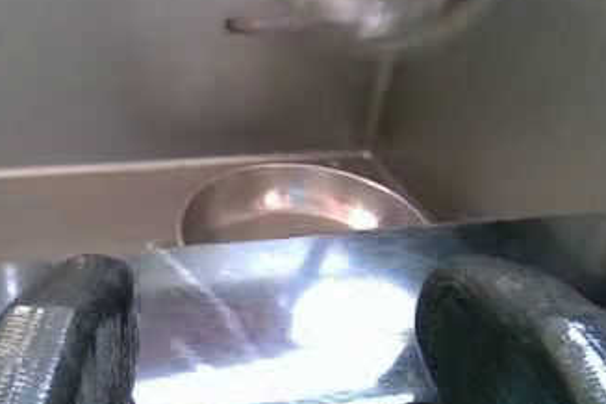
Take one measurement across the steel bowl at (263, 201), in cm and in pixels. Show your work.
Actual size: about 15.4 cm
Edge pixels: (185, 207), (394, 192)
Apparent size = sqrt((394 - 185)^2 + (207 - 192)^2) = 210 px
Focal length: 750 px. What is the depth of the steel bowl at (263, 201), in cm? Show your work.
Depth = focal length * actual size / apparent size = 750 * 15.4 / 210 = 55.0 cm
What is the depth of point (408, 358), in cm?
11.9
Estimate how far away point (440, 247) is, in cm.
14.9
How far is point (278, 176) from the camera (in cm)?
55.7
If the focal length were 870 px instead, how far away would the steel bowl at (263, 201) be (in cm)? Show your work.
Depth = focal length * actual size / apparent size = 870 * 15.4 / 210 = 63.8 cm
